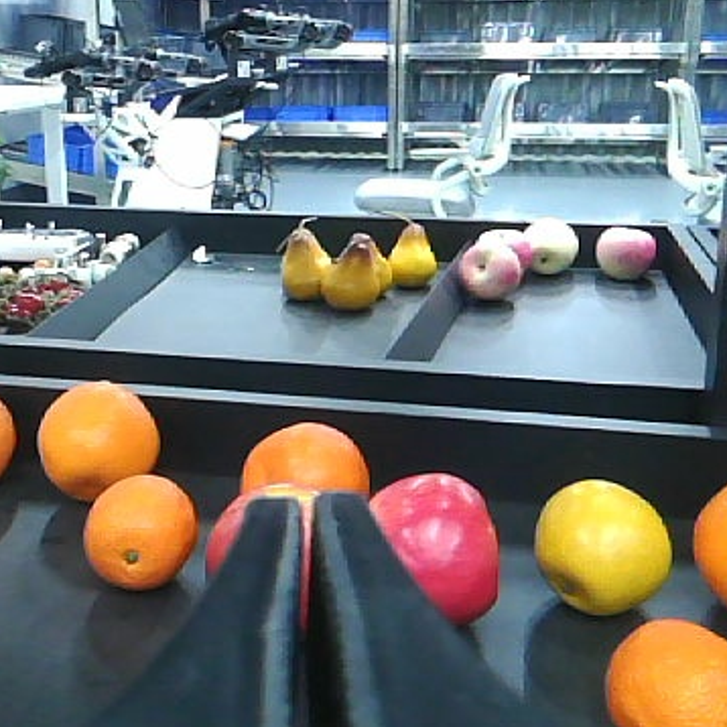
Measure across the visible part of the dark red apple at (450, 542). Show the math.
Real size ≈ 8.9 cm
Endpoints: (407, 477), (493, 605)
Apparent size = √((493 - 407)² + (605 - 477)²) = 154 px
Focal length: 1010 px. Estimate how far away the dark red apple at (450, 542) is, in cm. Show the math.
Depth = focal length × real size / apparent size = 1010 × 8.9 / 154 = 58.4 cm
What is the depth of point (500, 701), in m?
0.076
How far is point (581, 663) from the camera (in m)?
0.589
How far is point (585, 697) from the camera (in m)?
0.560
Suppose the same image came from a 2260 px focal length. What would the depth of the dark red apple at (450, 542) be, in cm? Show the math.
Depth = focal length × real size / apparent size = 2260 × 8.9 / 154 = 130.6 cm
